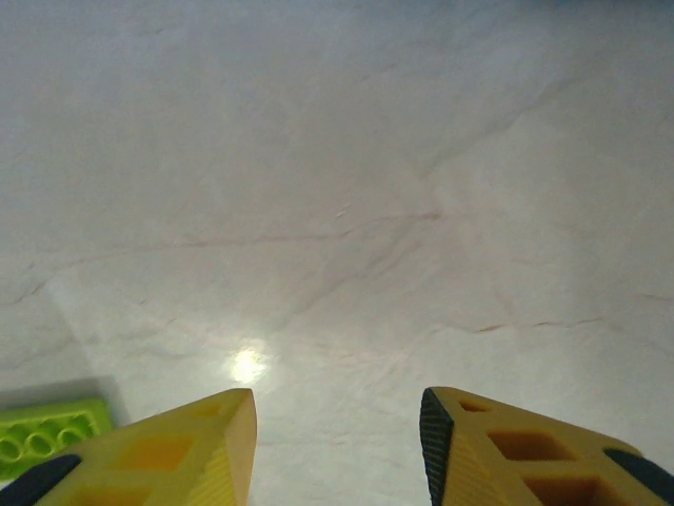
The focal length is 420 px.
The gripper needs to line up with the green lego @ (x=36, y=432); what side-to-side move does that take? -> Around 5.4 in left.
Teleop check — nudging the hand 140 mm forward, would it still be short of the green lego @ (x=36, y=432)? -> No
